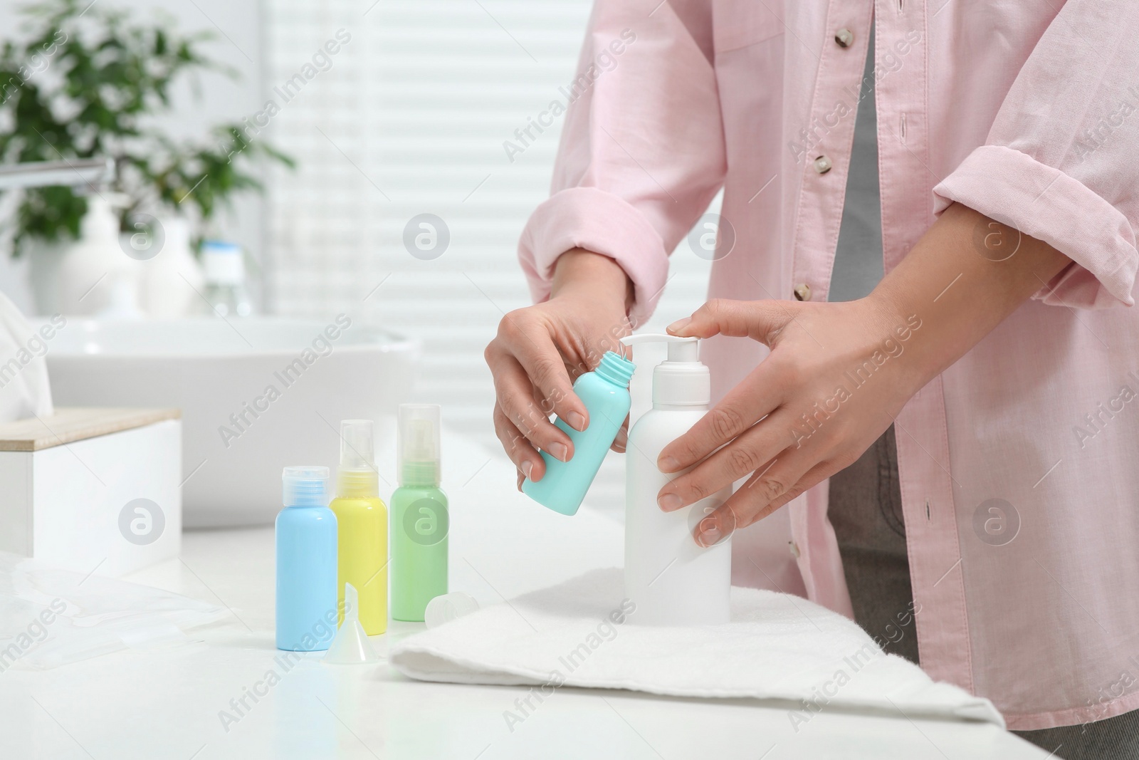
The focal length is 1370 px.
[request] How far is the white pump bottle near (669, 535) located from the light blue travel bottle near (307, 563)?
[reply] 8.7 inches
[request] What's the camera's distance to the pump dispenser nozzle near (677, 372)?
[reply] 32.3 inches
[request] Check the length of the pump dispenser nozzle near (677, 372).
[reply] 2.0 inches
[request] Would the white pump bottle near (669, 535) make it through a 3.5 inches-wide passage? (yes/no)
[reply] yes
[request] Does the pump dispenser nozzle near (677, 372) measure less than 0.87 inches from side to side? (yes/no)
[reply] no
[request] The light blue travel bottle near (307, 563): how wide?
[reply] 1.4 inches
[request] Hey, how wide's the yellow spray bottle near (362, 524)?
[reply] 1.2 inches
